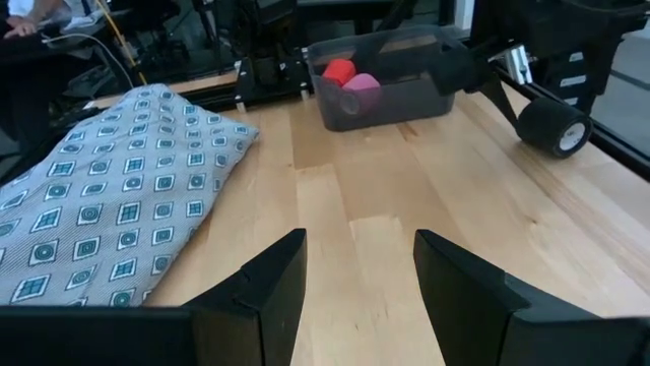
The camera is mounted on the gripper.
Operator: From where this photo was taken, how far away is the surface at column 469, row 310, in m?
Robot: 0.073 metres
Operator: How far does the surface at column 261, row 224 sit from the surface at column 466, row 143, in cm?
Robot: 26.9 centimetres
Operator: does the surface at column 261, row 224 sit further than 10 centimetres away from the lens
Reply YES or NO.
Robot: YES
